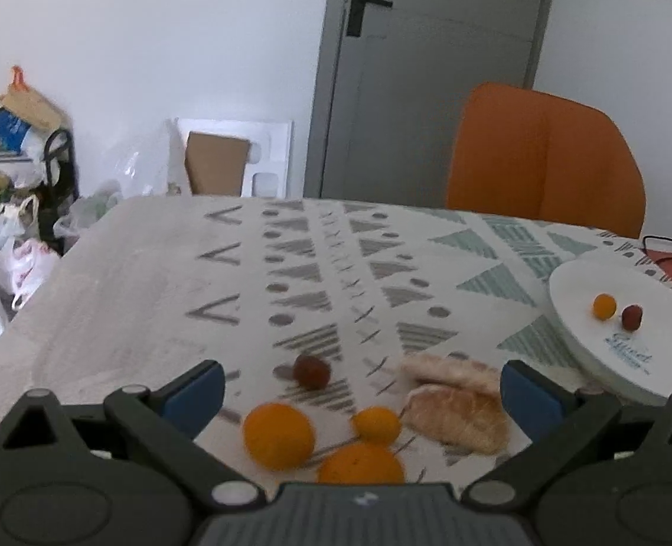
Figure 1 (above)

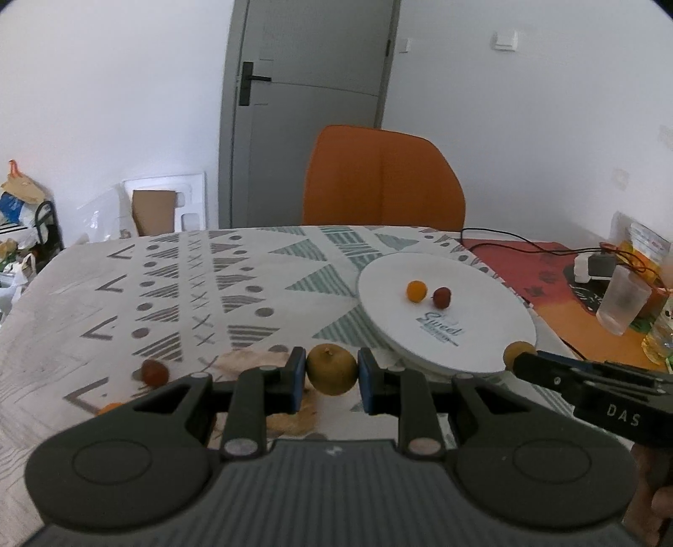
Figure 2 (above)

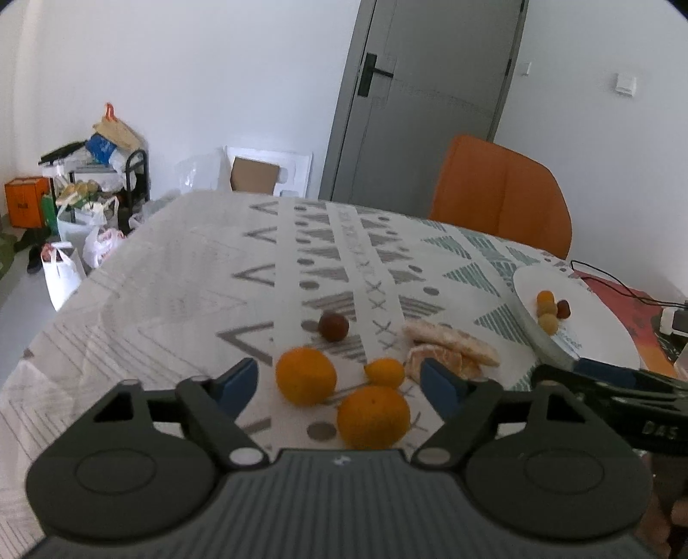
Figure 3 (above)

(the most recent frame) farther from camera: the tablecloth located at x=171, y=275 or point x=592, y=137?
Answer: Point x=592, y=137
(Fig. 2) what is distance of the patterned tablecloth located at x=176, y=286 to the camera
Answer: About 33.1 cm
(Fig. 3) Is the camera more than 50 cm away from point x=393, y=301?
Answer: No
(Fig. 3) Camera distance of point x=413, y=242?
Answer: About 43.3 cm
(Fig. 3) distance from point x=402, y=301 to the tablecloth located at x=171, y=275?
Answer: About 22.4 cm
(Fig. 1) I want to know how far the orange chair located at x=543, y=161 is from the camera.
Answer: About 79.8 cm
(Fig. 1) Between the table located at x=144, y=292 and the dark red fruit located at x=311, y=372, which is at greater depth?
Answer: The table
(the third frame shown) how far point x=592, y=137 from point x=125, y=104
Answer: About 223.6 cm
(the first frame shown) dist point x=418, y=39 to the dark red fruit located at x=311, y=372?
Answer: About 157.4 cm
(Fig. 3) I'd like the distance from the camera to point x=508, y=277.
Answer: About 40.9 cm
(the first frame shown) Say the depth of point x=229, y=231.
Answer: About 44.0 cm
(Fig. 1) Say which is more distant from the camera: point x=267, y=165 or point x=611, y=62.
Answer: Point x=267, y=165
